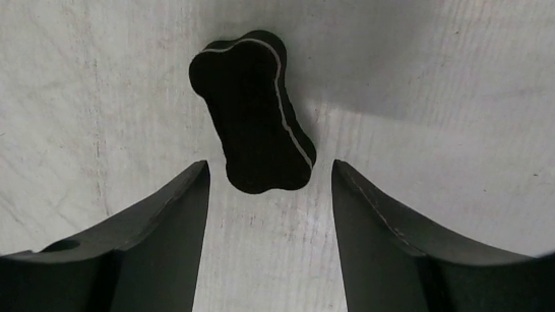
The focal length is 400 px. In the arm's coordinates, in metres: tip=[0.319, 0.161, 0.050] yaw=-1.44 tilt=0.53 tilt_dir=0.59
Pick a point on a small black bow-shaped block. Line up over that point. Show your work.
Small black bow-shaped block: pixel (251, 112)
Where the gripper would land: (280, 145)
Offset right in the image: about -0.011 m
Offset up in the image: about 0.015 m
Image right, in the arm's axes = (cos(yaw), sin(yaw)) = (cos(-1.44), sin(-1.44)) = (0.130, -0.991)
Image up, in the arm's axes = (-sin(yaw), cos(yaw)) = (0.991, 0.130)
Move = offset right * image right + offset up * image up = -0.011 * (0.130, -0.991) + 0.015 * (0.991, 0.130) = (0.013, 0.013) m
Target = tip + move = (0.319, 0.161) + (0.013, 0.013) = (0.332, 0.174) m
Length of the move = sqrt(0.013^2 + 0.013^2) = 0.018 m
Lined up before the move (within 0.02 m)? 0.018 < 0.02, so yes
